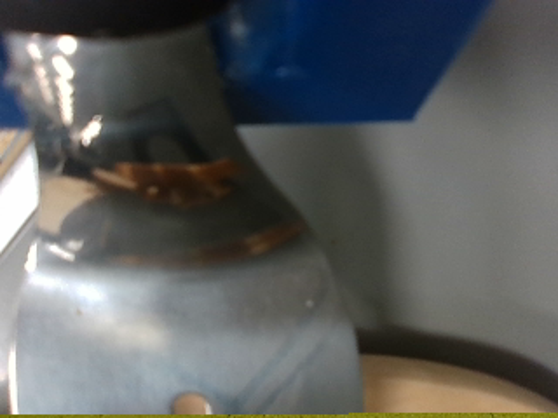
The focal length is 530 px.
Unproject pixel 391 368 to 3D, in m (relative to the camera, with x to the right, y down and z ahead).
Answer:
(0.019, 0.030, 0.100)

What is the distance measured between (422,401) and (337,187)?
43 millimetres

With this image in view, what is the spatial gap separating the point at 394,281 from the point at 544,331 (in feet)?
0.113

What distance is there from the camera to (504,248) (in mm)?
109

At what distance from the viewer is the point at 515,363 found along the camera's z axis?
116 mm

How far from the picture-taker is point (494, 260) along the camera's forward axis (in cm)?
11.0

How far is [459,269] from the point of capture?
0.362 feet

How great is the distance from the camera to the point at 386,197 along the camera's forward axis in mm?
106

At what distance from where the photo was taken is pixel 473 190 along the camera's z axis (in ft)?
0.347

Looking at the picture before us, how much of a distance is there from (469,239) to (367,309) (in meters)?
0.025

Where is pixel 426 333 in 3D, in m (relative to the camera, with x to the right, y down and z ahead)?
(0.030, 0.027, 0.114)

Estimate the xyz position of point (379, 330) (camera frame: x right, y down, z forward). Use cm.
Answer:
(2.0, 2.6, 11.4)

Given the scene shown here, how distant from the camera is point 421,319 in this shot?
113mm

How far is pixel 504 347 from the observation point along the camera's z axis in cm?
11.5

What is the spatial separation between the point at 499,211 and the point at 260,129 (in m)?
0.050

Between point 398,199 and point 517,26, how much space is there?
3.8 centimetres

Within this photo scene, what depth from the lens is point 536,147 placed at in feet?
0.338
